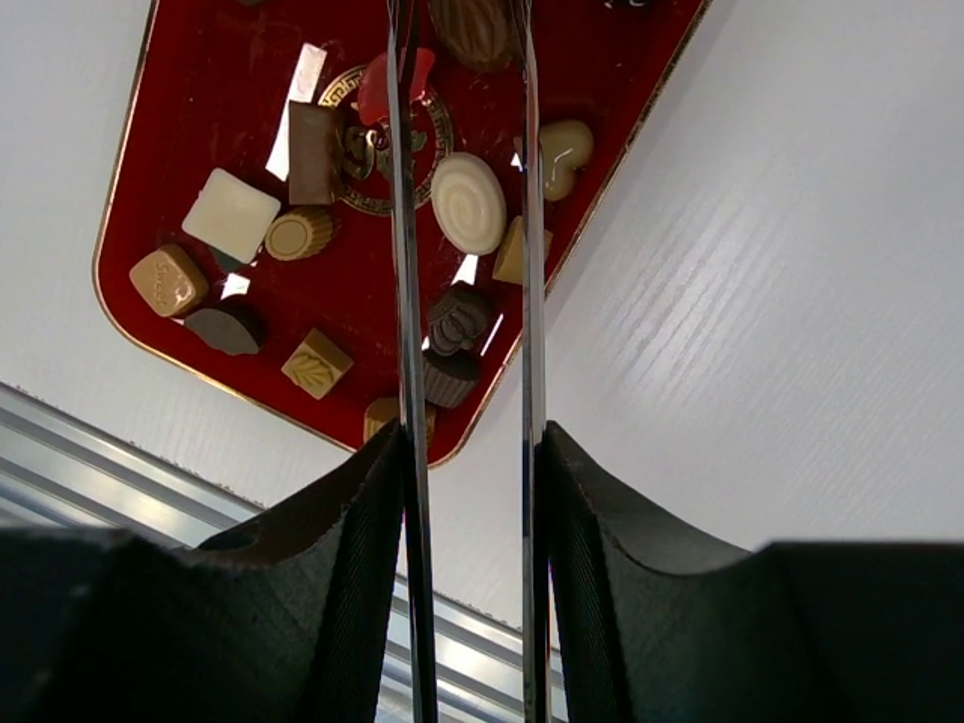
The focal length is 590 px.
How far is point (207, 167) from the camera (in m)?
0.233
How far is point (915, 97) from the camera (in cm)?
19.9
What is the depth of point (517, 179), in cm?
22.2
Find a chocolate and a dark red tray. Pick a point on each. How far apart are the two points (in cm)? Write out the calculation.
Chocolate: at (317, 127), depth ≈ 20.6 cm
Dark red tray: at (213, 86), depth ≈ 22.1 cm
Offset in the image plane ≈ 4.9 cm
Depth offset = 22.1 - 20.6 = 1.5 cm
Distance = √(offset in the image plane² + depth offset²) = √(4.9² + 1.5²) = 5.1 cm
